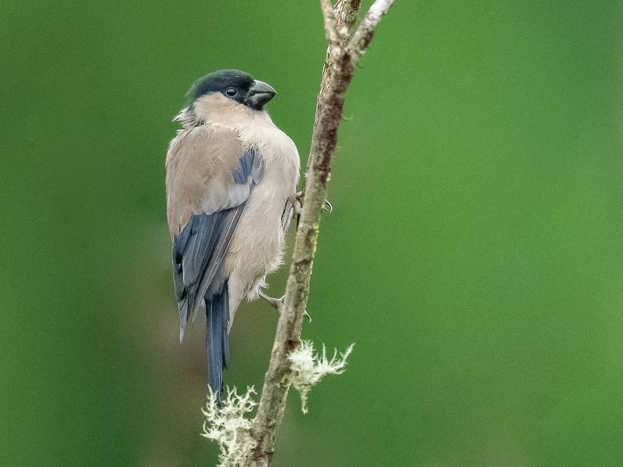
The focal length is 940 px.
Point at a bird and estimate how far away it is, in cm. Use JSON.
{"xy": [227, 203], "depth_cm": 41.2}
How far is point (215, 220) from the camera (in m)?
0.412
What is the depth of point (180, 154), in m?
0.419
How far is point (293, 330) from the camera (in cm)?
30.3
